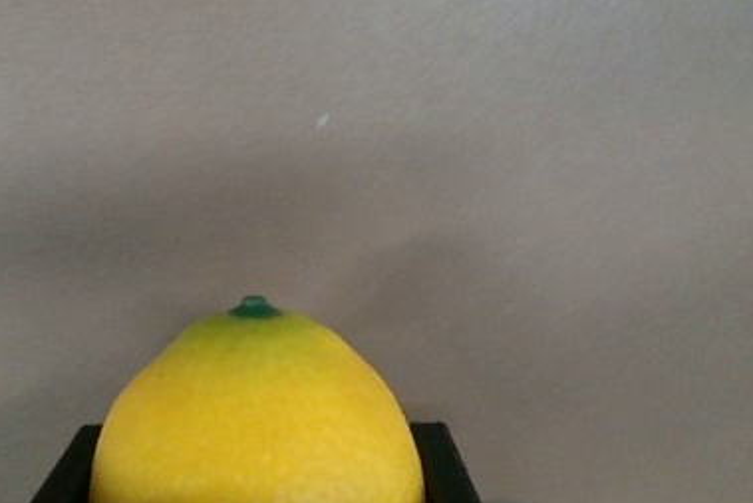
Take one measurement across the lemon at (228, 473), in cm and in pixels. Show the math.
Real span ≈ 5.5 cm
Edge pixels: (92, 473), (420, 473)
Span in pixels = 420 - 92 = 328 px
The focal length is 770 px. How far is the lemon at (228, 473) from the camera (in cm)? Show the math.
Distance = focal length · real span / span in pixels = 770 · 5.5 / 328 = 12.9 cm
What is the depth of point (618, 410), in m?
0.19
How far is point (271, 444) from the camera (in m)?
0.12
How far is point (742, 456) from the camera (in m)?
0.19
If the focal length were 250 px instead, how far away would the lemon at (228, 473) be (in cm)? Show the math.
Distance = focal length · real span / span in pixels = 250 · 5.5 / 328 = 4.2 cm
